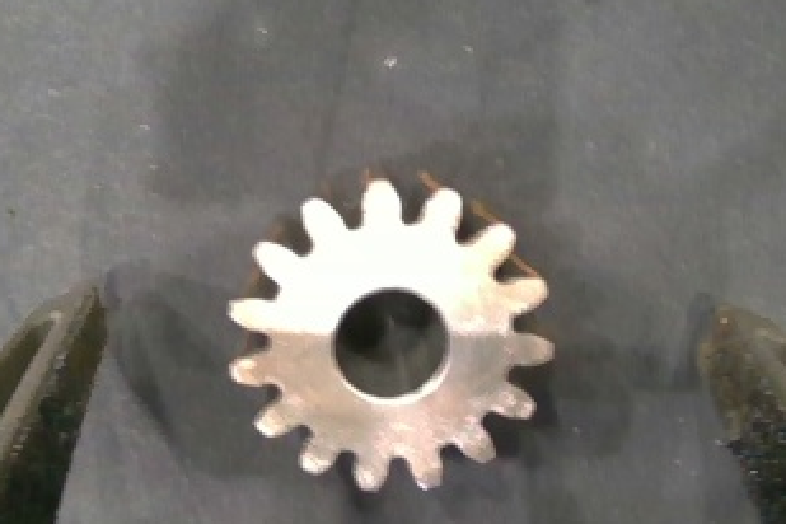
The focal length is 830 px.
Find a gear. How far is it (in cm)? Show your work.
Pixel: (387, 278)
Edges: (383, 181), (396, 456)
Size in the image = sqrt((396 - 383)^2 + (456 - 181)^2) = 275 px
Physical size ≈ 3.7 cm
Depth = focal length * physical size / size in the image = 830 * 3.7 / 275 = 11.2 cm
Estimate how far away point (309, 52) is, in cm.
12.1
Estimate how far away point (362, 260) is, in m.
0.108
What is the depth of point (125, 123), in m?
0.124
